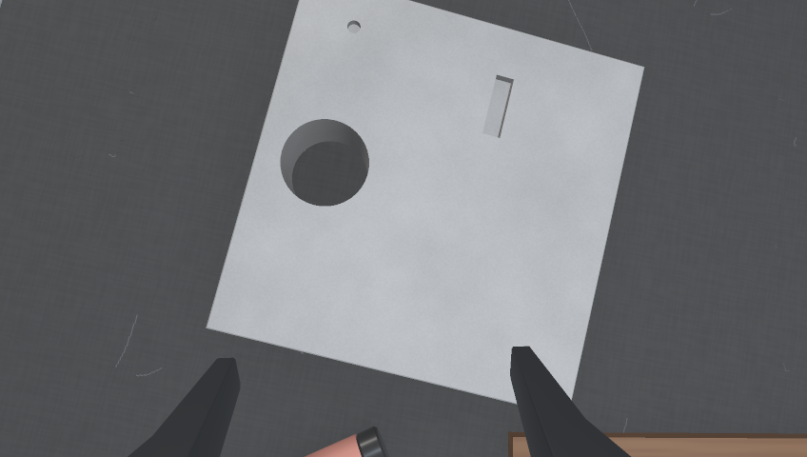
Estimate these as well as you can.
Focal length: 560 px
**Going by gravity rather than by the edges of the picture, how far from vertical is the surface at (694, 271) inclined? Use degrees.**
approximately 90°

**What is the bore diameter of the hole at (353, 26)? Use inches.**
approximately 0.2 inches

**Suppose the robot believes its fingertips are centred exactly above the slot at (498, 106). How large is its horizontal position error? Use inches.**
approximately 4.4 inches

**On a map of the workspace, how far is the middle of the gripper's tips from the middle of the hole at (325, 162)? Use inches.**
approximately 3.0 inches

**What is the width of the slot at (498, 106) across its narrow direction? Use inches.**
approximately 0.3 inches

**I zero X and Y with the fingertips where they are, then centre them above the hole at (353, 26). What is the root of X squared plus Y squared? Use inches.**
approximately 5.1 inches

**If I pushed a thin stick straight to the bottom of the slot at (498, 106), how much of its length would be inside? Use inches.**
approximately 0.2 inches

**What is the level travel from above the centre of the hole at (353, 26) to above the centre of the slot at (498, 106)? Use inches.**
approximately 2.6 inches

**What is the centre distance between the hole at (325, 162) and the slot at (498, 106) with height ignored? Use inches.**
approximately 2.9 inches

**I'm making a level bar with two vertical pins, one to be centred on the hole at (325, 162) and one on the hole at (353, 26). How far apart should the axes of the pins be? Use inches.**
approximately 2.2 inches

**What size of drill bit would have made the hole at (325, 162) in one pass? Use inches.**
approximately 1.4 inches

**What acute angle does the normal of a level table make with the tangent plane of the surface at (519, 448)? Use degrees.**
approximately 90°

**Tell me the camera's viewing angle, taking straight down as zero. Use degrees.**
approximately 6°

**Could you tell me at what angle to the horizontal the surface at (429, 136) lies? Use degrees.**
approximately 0°

